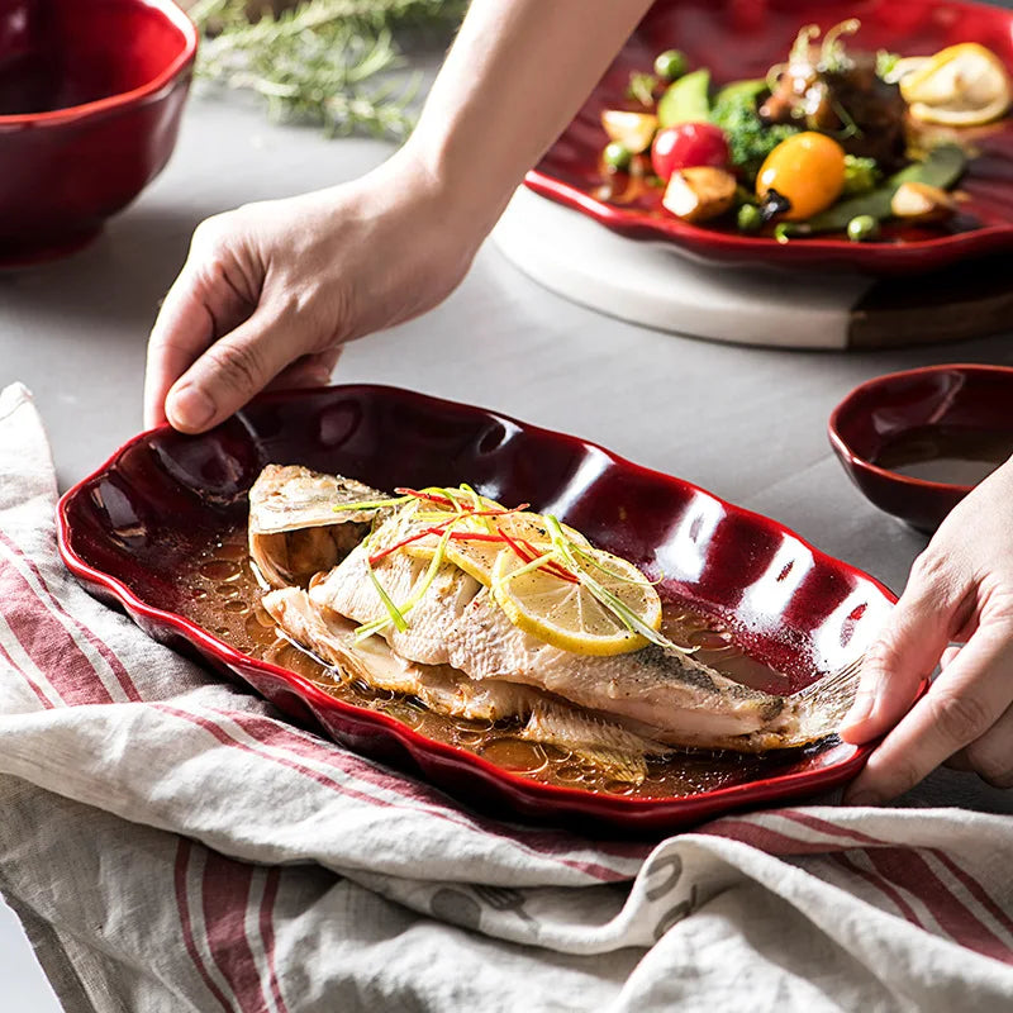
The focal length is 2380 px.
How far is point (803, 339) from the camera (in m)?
1.033
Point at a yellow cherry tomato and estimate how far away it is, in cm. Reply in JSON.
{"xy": [804, 174], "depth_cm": 106.3}
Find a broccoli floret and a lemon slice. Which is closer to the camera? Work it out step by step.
Broccoli floret: pixel (747, 132), depth ~ 111.4 cm
Lemon slice: pixel (489, 551), depth ~ 78.4 cm
Compare the depths: 78.4 < 111.4
Closer to the camera: lemon slice
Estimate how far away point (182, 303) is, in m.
0.905
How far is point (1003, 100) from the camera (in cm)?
119.0
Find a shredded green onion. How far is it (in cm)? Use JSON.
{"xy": [608, 594], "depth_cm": 76.3}
